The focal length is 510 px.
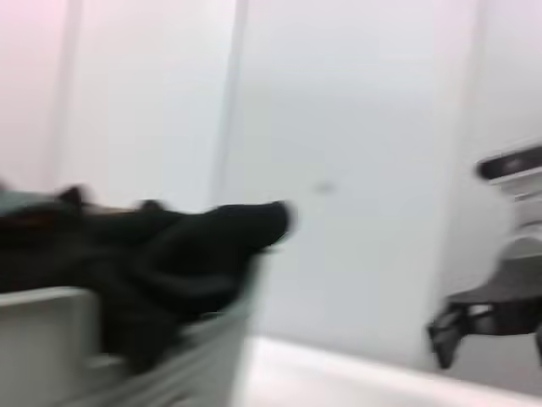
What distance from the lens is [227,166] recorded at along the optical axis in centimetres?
89.7

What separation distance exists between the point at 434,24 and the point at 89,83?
0.63m

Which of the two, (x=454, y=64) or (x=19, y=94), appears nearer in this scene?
(x=454, y=64)

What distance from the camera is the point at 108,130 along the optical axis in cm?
98.5

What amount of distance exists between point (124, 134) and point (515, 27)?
2.240ft

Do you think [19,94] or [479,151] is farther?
[19,94]

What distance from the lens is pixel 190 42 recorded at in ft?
3.08

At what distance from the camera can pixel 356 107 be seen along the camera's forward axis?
0.84m

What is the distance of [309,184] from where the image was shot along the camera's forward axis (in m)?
0.86

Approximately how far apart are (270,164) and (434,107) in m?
0.28

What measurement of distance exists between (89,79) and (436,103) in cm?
63.8

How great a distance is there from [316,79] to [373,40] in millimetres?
108

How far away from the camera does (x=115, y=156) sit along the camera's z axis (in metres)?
0.98

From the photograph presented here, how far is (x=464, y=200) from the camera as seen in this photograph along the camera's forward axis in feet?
2.65

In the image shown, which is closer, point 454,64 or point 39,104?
point 454,64

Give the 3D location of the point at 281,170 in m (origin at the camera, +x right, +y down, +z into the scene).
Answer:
(0.028, -0.061, 0.873)

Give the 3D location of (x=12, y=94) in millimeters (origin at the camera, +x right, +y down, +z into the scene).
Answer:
(-508, -224, 1047)

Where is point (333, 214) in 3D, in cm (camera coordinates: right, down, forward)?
(11.3, 1.5, 85.5)

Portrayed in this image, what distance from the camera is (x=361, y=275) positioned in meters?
0.85

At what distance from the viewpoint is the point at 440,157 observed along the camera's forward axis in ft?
2.66
